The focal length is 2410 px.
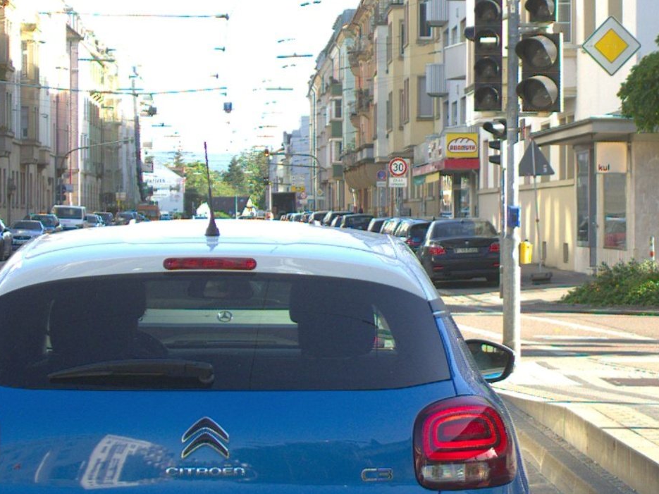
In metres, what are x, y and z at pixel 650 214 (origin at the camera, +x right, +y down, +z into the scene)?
(6.52, -0.65, 49.22)

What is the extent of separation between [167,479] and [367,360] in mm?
576

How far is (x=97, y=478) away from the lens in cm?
586

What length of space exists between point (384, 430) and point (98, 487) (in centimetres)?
71

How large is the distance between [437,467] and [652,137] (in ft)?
141

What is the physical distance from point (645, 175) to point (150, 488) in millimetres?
43875

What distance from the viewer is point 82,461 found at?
19.1 ft

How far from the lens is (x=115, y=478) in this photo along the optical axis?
5861 millimetres

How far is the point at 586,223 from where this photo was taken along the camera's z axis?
59.0m

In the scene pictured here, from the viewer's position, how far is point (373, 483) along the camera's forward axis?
5.88 metres

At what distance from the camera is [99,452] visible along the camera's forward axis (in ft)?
19.2

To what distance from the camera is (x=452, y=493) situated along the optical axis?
592 cm

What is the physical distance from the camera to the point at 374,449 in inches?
233

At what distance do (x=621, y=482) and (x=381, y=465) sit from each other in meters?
6.82

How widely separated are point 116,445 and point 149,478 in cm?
13

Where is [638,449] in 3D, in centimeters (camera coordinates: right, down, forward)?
(159, 104, 1247)

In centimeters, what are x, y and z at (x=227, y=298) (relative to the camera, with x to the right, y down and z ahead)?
(-26, 13, 608)

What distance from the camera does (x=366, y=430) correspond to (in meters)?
5.94
